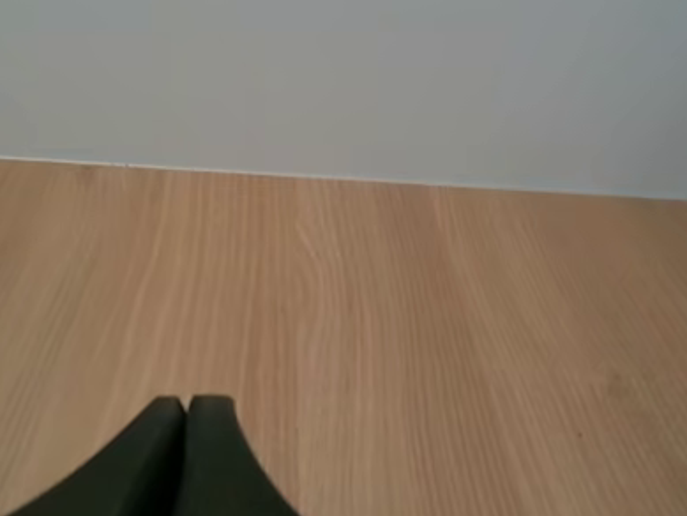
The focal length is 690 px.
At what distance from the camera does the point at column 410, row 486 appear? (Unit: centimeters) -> 26.3 centimeters
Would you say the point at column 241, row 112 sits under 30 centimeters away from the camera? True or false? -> False
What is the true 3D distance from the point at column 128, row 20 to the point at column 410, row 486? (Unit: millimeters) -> 281 millimeters
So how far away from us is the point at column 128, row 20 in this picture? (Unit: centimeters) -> 36.6 centimeters
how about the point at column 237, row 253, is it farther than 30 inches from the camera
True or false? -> False
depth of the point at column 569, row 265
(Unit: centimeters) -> 39.2 centimeters
